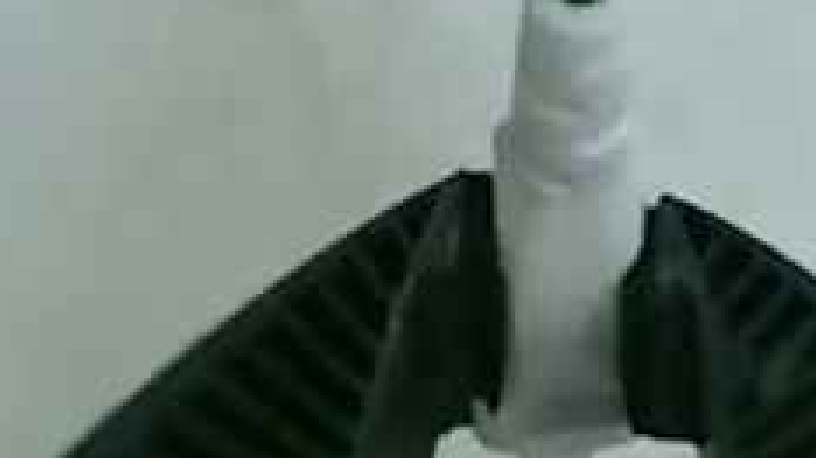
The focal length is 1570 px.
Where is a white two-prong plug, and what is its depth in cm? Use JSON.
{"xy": [558, 106], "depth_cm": 11.9}
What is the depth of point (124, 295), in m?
0.24
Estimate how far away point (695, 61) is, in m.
0.26
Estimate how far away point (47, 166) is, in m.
0.25
